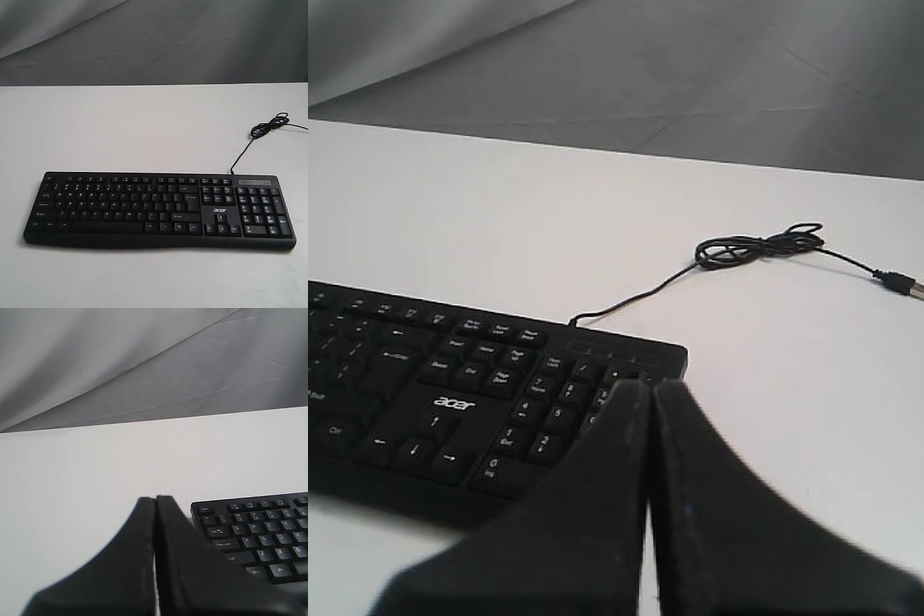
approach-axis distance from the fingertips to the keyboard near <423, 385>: 9 in.
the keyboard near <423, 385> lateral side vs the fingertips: Left.
